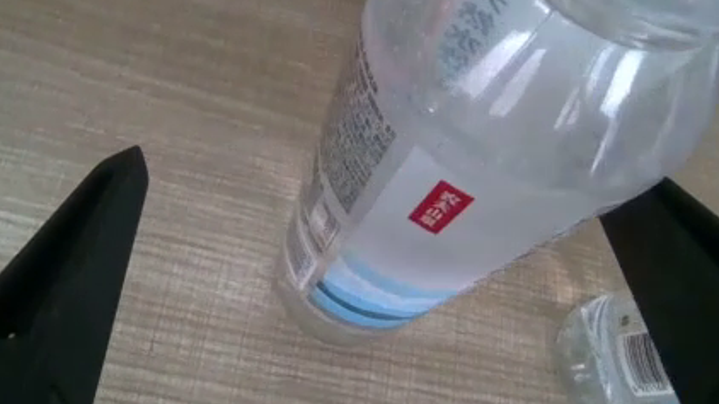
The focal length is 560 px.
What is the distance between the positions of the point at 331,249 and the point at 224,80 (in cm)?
13.4

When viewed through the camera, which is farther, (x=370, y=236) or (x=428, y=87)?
(x=370, y=236)

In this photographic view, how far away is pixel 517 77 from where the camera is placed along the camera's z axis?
81mm

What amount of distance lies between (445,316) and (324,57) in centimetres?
13.3

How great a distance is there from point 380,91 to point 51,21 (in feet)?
0.683

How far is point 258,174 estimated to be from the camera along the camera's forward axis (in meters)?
0.237

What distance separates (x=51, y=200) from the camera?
0.210 meters

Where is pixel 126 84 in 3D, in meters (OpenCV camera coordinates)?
(-0.103, -0.052, 0.236)

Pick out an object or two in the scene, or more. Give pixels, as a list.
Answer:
- clear water bottle [491,108]

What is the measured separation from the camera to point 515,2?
77 millimetres

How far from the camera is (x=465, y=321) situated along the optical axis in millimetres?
241

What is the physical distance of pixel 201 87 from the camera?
24.4 cm

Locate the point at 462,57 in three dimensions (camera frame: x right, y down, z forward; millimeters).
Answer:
(15, -22, 84)

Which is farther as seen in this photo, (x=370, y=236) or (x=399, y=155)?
(x=370, y=236)

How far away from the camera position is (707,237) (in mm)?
91

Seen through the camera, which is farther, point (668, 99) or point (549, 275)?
point (549, 275)

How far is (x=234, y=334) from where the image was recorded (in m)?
0.213
